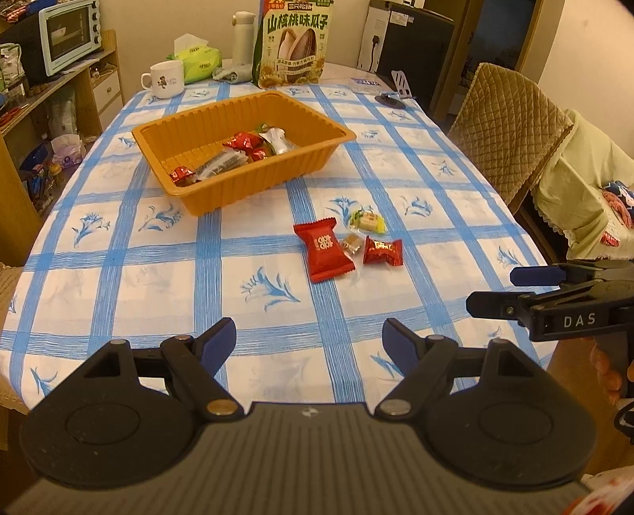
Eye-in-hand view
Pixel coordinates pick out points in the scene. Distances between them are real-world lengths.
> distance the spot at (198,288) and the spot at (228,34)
52 inches
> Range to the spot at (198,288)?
11 inches
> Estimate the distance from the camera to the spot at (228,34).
42 inches
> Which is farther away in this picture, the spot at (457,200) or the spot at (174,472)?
the spot at (457,200)
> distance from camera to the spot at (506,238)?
16 inches
